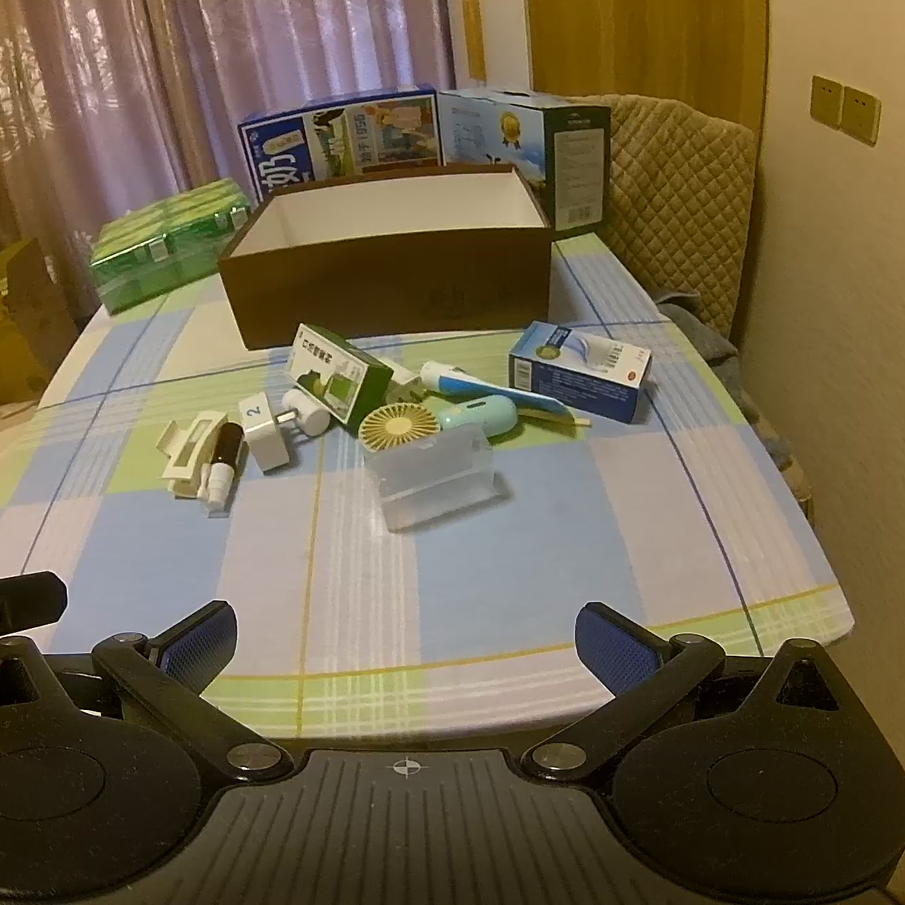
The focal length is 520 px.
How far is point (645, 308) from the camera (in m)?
0.54
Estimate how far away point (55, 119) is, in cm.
113.4
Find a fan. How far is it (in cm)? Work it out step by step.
Location: (393, 425)
Edge pixels: (358, 436), (431, 413)
Size in pixels = √((431 - 358)² + (436 - 413)²) = 77 px
Real size ≈ 6.0 cm
Distance from the camera = focal length × real size / size in pixels = 520 × 6.0 / 77 = 40.5 cm
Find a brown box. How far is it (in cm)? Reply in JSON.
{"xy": [443, 246], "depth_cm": 46.5}
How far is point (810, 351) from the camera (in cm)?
75.8
